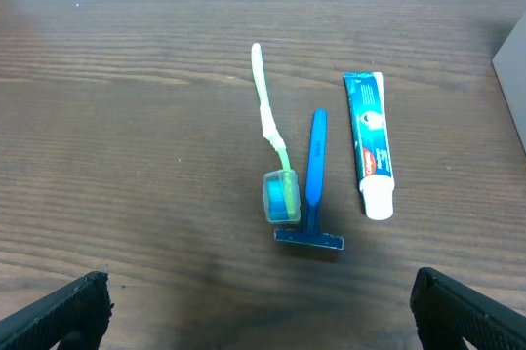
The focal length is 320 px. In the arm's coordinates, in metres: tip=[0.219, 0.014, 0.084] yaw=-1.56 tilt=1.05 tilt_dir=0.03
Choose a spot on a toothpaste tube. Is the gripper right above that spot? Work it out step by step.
Toothpaste tube: pixel (363, 82)
Where the gripper would land: (257, 333)
Offset right in the image: about 0.087 m
Offset up in the image: about 0.181 m
Image right, in the arm's axes = (cos(yaw), sin(yaw)) = (cos(-1.56), sin(-1.56)) = (0.011, -1.000)
Image up, in the arm's axes = (-sin(yaw), cos(yaw)) = (1.000, 0.011)
Move = offset right * image right + offset up * image up = 0.087 * (0.011, -1.000) + 0.181 * (1.000, 0.011) = (0.182, -0.085) m
New position = tip + move = (0.219, 0.014) + (0.182, -0.085) = (0.401, -0.071) m
Length of the move = sqrt(0.182^2 + (-0.085)^2) = 0.201 m
Lined up (within 0.02 m)? 0.201 >= 0.02, so no
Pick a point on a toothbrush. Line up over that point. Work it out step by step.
Toothbrush: pixel (269, 131)
Where the gripper would land: (257, 333)
Offset right in the image: about 0.011 m
Offset up in the image: about 0.144 m
Image right, in the arm's axes = (cos(yaw), sin(yaw)) = (cos(-1.56), sin(-1.56)) = (0.011, -1.000)
Image up, in the arm's axes = (-sin(yaw), cos(yaw)) = (1.000, 0.011)
Move = offset right * image right + offset up * image up = 0.011 * (0.011, -1.000) + 0.144 * (1.000, 0.011) = (0.144, -0.009) m
New position = tip + move = (0.219, 0.014) + (0.144, -0.009) = (0.363, 0.005) m
Length of the move = sqrt(0.144^2 + (-0.009)^2) = 0.144 m
Lined up to begin with (within 0.02 m)? 0.144 >= 0.02, so no
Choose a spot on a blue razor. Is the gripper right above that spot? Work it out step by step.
Blue razor: pixel (308, 236)
Where the gripper would land: (257, 333)
Offset right in the image: about 0.032 m
Offset up in the image: about 0.053 m
Image right, in the arm's axes = (cos(yaw), sin(yaw)) = (cos(-1.56), sin(-1.56)) = (0.011, -1.000)
Image up, in the arm's axes = (-sin(yaw), cos(yaw)) = (1.000, 0.011)
Move = offset right * image right + offset up * image up = 0.032 * (0.011, -1.000) + 0.053 * (1.000, 0.011) = (0.053, -0.031) m
New position = tip + move = (0.219, 0.014) + (0.053, -0.031) = (0.272, -0.017) m
Length of the move = sqrt(0.053^2 + (-0.031)^2) = 0.061 m
Lined up (within 0.02 m)? 0.061 >= 0.02, so no
